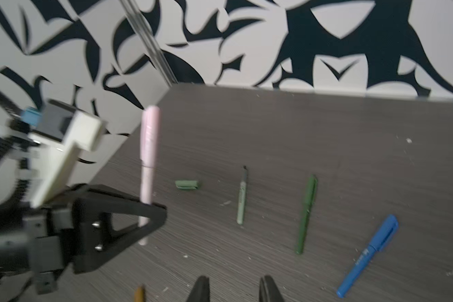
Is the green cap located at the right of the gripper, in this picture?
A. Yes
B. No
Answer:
B
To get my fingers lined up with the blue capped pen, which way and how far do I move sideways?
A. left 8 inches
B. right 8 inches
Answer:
B
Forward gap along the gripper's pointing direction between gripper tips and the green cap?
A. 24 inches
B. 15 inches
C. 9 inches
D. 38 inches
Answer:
B
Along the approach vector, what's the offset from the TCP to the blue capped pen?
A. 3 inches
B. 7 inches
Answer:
B
